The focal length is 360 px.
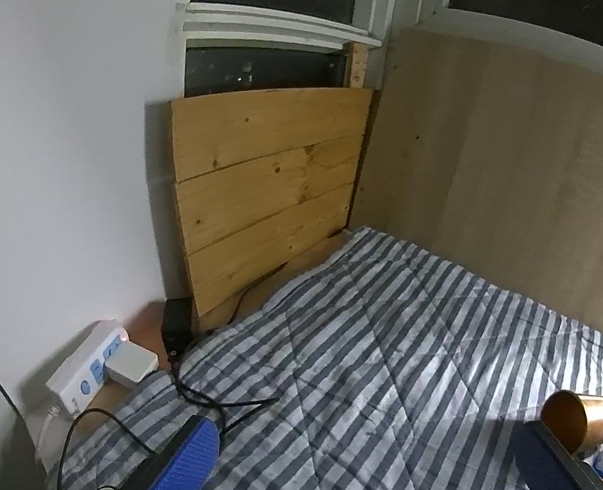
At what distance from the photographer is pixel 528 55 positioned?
446mm

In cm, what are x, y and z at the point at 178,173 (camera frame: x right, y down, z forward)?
(-13.8, -8.3, 38.3)

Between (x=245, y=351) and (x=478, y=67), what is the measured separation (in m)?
0.566

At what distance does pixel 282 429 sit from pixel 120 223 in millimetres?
287

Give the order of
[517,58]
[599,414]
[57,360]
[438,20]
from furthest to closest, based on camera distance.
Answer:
[438,20]
[517,58]
[57,360]
[599,414]

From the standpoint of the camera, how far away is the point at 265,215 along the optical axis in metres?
0.523

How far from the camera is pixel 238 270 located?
50.7 cm

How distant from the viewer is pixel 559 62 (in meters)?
0.414

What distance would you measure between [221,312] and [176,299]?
7.1 centimetres

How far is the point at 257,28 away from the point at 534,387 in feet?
1.966

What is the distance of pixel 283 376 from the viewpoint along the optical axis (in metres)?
0.363

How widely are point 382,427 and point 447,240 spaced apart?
0.378m

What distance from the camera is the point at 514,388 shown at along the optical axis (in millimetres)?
341

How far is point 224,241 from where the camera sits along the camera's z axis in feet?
1.543

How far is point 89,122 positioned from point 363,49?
480 mm

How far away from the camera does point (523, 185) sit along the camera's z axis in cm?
48.9

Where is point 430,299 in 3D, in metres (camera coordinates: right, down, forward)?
(0.184, 0.075, 0.489)

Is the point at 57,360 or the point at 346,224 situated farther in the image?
the point at 346,224

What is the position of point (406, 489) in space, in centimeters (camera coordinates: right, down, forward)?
(8.4, 20.7, 24.5)

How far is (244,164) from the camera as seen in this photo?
18.09 inches

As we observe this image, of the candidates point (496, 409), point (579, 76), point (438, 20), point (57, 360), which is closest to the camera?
point (496, 409)

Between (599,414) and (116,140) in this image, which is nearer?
(599,414)
